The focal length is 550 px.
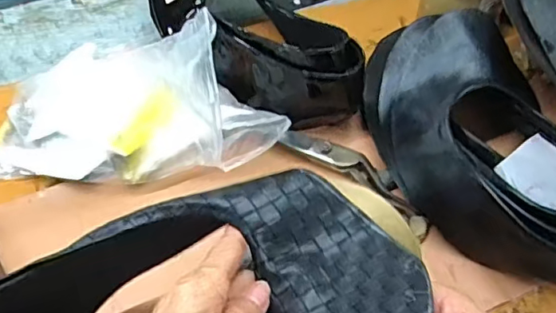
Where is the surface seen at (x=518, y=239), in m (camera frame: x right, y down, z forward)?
(0.166, 0.057, 0.370)

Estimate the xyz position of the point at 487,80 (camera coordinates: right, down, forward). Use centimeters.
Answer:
(17.6, -6.4, 44.4)

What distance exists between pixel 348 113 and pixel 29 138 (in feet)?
0.901

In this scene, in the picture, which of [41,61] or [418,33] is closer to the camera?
[418,33]

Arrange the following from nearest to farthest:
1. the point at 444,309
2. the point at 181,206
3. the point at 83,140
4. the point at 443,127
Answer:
the point at 444,309 < the point at 181,206 < the point at 443,127 < the point at 83,140

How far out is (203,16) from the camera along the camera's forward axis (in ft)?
1.431

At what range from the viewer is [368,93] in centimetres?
48.6

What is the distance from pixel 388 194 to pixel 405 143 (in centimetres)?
4.5

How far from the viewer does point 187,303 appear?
23.9 centimetres

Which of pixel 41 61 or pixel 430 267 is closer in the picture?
pixel 430 267

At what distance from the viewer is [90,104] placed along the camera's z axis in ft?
1.575

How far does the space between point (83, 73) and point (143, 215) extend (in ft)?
0.816

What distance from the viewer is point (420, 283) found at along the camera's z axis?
266mm

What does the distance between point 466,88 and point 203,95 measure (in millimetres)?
218

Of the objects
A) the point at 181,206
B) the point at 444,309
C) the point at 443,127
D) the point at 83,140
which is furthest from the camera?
the point at 83,140

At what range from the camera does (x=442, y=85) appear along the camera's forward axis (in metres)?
0.449

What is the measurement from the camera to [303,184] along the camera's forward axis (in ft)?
1.012

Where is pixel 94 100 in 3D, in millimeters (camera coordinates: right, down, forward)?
(-158, -49, 482)

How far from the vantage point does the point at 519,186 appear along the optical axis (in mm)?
378

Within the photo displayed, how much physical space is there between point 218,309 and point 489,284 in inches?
9.48

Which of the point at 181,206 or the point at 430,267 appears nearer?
the point at 181,206

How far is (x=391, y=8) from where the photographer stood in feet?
2.042

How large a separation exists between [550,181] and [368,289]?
0.175 meters
